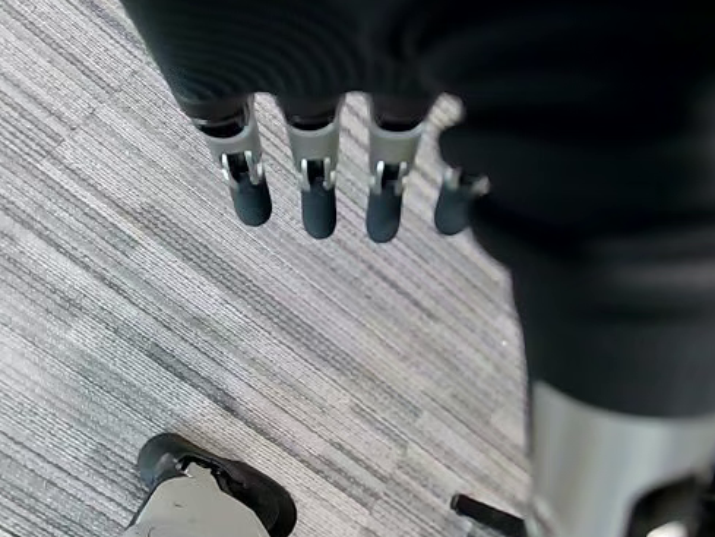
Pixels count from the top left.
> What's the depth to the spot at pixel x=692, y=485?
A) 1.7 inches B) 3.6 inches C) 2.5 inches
C
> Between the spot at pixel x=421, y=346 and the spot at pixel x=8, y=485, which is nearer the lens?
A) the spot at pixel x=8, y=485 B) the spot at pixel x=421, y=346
A
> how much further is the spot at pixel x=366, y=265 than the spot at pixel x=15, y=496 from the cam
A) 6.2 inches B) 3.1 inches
A
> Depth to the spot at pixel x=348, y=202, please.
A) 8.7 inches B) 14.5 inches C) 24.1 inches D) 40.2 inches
C
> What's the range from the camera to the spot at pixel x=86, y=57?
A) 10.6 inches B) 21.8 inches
B
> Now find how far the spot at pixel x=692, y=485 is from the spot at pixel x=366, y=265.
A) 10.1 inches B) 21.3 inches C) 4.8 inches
B
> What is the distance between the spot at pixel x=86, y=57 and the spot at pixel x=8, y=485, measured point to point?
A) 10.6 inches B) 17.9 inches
B
